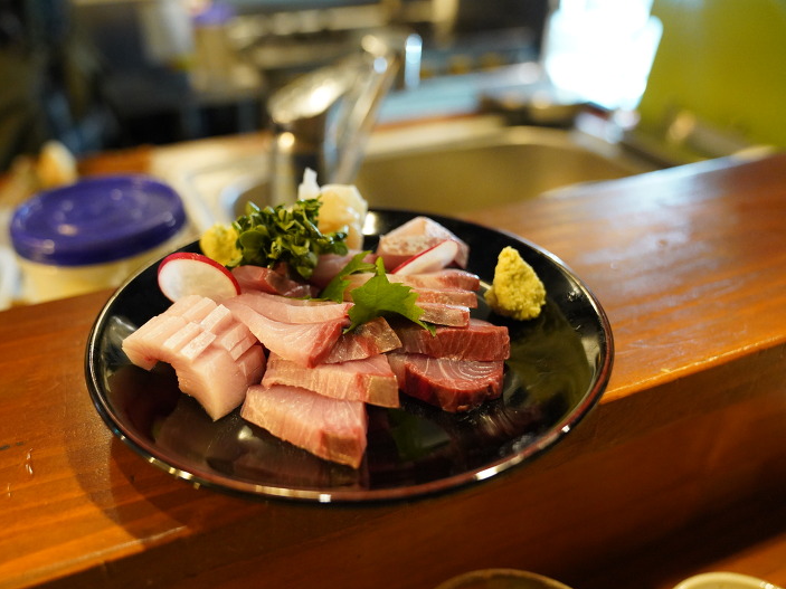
the sliced radish at pixel (x=196, y=277) camera distance: 40.2 centimetres.
range the black ceramic plate at pixel (x=394, y=438) to the clear plastic container at pixel (x=93, y=234): 28.7 centimetres.
estimated depth of the green herb garnish at pixel (x=285, y=237): 40.0 centimetres.
nearest pick (the clear plastic container at pixel (x=93, y=234), the tuna sashimi slice at pixel (x=339, y=379)): The tuna sashimi slice.
the black ceramic plate distance from lens: 34.1 centimetres.
farther item, the spot at (x=410, y=439) vs the spot at (x=67, y=363): The spot at (x=67, y=363).
camera-nearest of the spot at (x=332, y=169) and the spot at (x=588, y=314): The spot at (x=588, y=314).
the sashimi platter depth: 36.3 centimetres.
